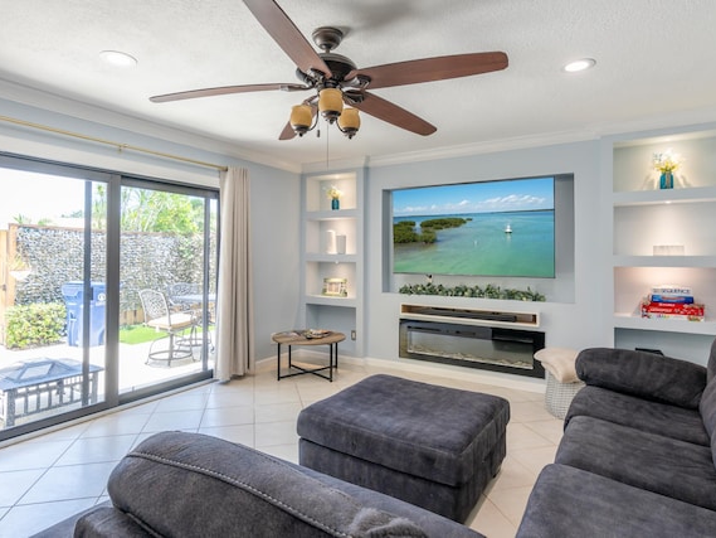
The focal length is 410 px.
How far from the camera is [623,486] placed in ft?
4.78

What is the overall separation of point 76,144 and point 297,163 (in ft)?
8.35

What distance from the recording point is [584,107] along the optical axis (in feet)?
10.7

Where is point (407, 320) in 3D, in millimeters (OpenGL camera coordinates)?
(562, -592, -4733)

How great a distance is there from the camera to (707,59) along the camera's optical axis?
8.13 ft

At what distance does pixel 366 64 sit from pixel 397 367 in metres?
3.32

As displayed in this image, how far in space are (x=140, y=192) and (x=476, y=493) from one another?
3.55m

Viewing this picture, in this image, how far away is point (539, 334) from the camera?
4.05 m

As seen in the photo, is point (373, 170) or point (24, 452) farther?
point (373, 170)

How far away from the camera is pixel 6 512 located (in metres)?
2.10

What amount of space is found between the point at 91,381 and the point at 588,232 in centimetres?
454

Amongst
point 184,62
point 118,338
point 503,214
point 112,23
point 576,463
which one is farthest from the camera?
point 503,214

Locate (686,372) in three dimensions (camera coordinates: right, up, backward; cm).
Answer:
(182, -57, -231)

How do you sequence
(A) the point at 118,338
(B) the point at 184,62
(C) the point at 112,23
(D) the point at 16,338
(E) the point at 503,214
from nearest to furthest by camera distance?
(C) the point at 112,23, (B) the point at 184,62, (D) the point at 16,338, (A) the point at 118,338, (E) the point at 503,214

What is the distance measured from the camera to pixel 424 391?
101 inches

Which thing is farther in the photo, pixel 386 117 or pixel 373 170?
pixel 373 170

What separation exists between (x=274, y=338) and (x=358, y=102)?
9.23 feet

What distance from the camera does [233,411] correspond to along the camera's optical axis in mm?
3479

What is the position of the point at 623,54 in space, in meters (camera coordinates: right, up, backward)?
(1.53, 1.23, -2.40)

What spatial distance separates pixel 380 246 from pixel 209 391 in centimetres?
243

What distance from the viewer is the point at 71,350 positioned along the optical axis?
3.26 m

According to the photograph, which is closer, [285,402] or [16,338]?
[16,338]

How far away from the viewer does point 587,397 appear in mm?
2367
